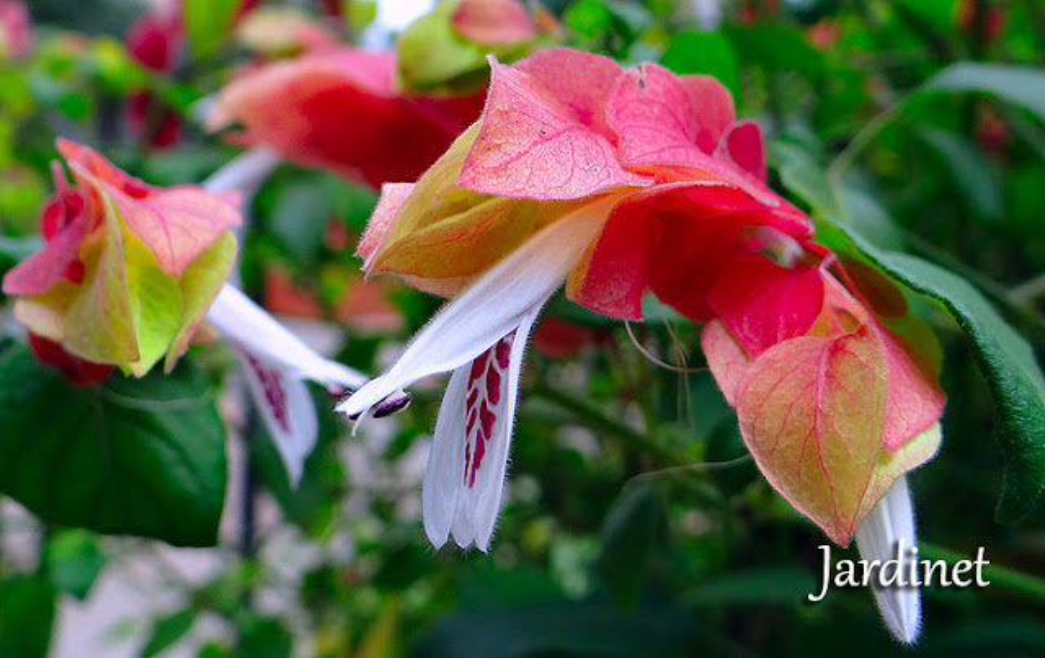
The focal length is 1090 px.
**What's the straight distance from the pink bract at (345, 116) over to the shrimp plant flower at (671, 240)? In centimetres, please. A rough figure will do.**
roughly 5 cm

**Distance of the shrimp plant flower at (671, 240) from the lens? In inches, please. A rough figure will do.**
Estimated at 3 in.

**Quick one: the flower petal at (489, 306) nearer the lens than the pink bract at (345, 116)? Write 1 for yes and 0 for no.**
1

